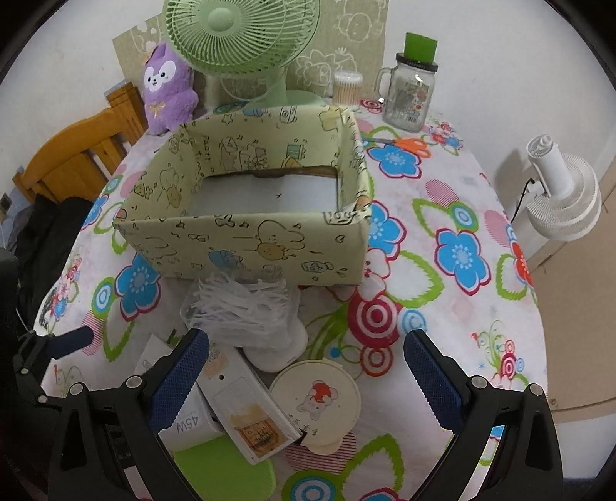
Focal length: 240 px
**Question:** How far away does the spot at 232,211 sit from the point where this was shot? Roughly is fine.
**Answer:** Maybe 10 inches.

**Question:** quick q: the spot at 356,289 farther from cam than the spot at 344,459?
**Answer:** yes

**Question:** distance camera the spot at 490,310
Roughly is fine.
**Answer:** Looks like 8 inches.

**Question:** Next, the distance between the spot at 363,407 and the spot at 331,356. Roughly is fine.
**Answer:** Somewhere around 2 inches.

**Question:** Depth of the spot at 350,407 from the viewer? Roughly is fine.
**Answer:** The spot at 350,407 sits about 6 inches away.

**Question:** From where this photo was taken, how far away is the spot at 331,356? Roughly is fine.
**Answer:** That's 7 inches.

